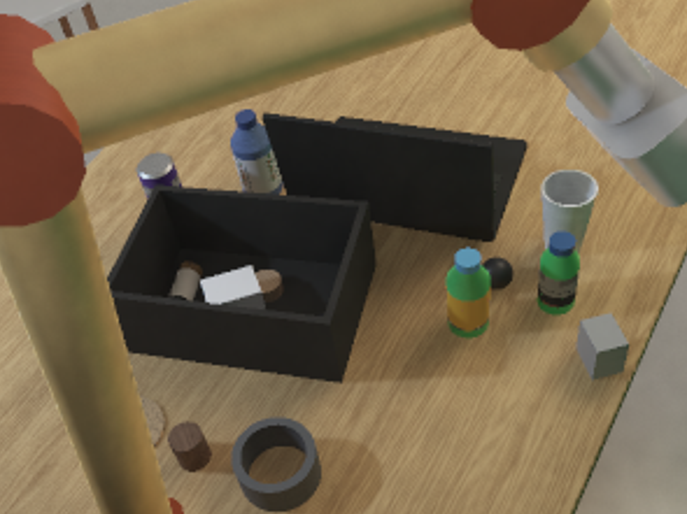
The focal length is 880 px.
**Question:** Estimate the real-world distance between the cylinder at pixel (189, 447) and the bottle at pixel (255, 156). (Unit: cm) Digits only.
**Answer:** 45.5

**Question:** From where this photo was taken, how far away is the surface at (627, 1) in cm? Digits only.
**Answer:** 155.7

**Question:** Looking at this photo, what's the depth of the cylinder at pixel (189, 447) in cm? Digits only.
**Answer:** 99.8

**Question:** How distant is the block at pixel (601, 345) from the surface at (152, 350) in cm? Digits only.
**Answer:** 56.0

